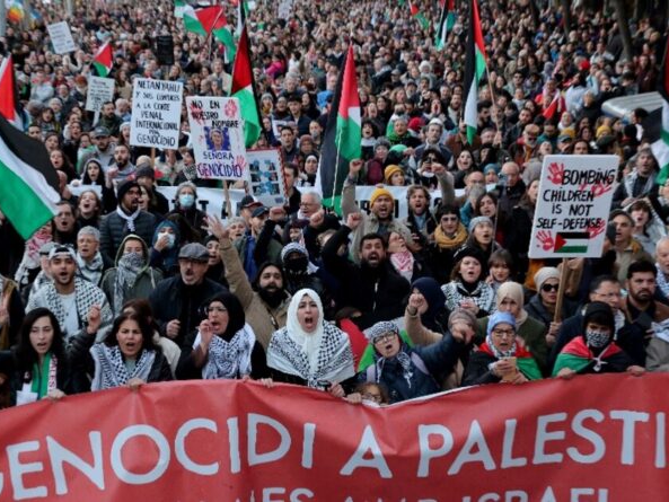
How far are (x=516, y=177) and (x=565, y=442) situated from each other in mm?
5439

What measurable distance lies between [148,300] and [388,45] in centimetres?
2221

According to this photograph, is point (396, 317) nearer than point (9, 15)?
Yes

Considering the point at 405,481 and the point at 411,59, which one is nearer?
the point at 405,481

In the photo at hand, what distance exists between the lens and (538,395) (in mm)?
5272

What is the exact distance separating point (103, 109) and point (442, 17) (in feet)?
25.2

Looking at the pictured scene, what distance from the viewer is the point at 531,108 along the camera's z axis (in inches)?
610

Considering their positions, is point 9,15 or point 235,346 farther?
point 9,15

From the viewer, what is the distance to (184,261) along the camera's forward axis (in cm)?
701

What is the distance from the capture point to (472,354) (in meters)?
5.98

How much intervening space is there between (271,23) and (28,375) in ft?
107

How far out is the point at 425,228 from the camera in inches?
379

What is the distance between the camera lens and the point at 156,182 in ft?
37.4

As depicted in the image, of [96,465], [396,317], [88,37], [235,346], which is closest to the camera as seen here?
[96,465]

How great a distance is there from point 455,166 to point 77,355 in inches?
287

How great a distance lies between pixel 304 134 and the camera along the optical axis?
14527 millimetres

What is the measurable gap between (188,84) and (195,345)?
15706 mm

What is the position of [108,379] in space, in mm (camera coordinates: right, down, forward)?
(-1096, 625, 5720)

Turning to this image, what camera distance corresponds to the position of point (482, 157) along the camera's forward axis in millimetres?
12349

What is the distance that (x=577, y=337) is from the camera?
6048 millimetres

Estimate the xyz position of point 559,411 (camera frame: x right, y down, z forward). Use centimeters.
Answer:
(99, 71, 525)

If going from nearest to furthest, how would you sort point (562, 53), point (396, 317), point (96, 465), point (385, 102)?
point (96, 465)
point (396, 317)
point (385, 102)
point (562, 53)

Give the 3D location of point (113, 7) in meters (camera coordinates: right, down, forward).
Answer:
(-9.54, -10.51, 50.77)
